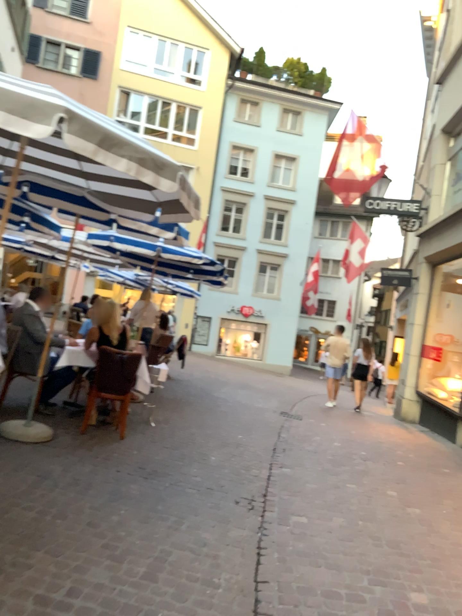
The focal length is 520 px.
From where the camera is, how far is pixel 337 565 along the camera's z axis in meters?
3.06

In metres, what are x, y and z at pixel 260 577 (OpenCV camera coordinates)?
(0.16, 1.51, 2.82)

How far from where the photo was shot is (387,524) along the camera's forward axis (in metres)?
3.82

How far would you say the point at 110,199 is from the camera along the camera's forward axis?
12.1 ft

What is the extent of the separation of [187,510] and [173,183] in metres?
2.32

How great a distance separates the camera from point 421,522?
13.0 feet

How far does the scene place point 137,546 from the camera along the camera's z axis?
2.90m

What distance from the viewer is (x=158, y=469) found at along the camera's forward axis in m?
4.28

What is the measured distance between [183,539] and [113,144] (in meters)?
2.31

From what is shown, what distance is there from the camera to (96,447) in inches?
179

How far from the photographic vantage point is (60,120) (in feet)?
6.35

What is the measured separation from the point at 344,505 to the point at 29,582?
2.57 meters

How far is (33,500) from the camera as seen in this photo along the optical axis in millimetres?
3248

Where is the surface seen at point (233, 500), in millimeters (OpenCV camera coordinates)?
(25, 1504, 3891)

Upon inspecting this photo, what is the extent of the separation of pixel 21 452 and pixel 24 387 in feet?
2.42

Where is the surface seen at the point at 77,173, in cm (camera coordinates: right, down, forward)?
(-107, -89, 360)
